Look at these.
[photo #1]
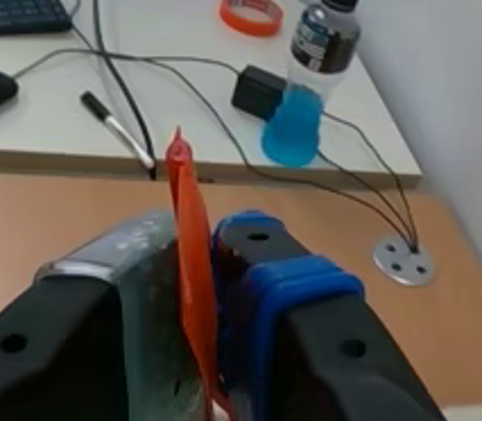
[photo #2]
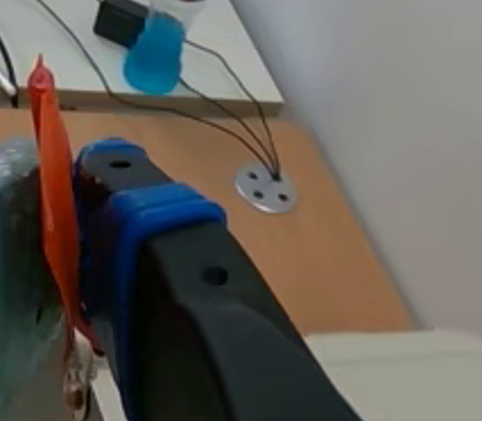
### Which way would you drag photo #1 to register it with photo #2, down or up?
up

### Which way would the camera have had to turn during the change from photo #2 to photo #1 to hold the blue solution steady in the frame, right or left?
right

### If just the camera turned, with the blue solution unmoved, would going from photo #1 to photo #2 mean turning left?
no

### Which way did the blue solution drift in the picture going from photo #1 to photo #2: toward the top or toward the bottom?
toward the top

